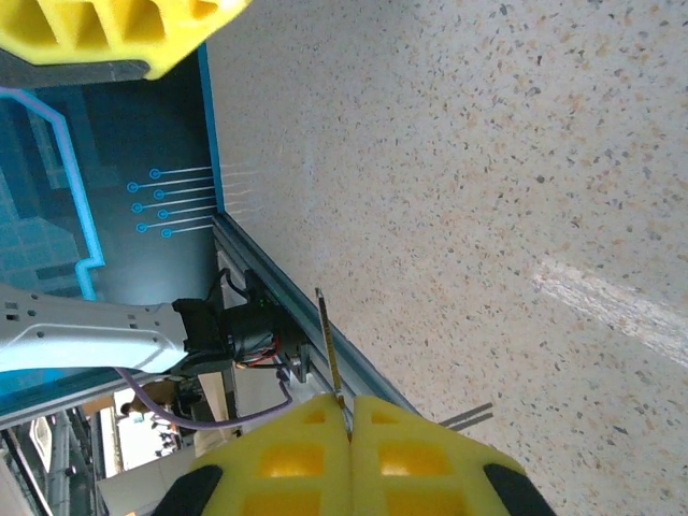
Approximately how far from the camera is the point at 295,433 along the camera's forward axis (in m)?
0.074

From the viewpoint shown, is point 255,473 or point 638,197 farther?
point 638,197

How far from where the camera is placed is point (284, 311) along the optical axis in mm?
522

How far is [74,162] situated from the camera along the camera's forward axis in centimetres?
65.4

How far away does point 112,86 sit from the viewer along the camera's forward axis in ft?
2.100

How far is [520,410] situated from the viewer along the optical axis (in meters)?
0.221

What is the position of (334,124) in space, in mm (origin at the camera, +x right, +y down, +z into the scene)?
(-8, -107, 325)

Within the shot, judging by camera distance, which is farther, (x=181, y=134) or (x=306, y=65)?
(x=181, y=134)

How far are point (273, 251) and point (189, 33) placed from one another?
0.429m

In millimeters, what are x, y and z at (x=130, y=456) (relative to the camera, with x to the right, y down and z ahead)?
(-2922, 2637, 5663)

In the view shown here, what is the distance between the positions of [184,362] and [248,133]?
0.914 ft

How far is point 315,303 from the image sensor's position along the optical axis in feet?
1.454

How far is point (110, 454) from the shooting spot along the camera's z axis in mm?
5622

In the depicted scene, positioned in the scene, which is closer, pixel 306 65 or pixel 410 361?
pixel 410 361

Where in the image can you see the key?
(329, 349)

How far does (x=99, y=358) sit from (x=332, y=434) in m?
0.398

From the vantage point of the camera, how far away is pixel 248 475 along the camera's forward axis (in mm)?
62

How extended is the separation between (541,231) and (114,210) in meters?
0.714
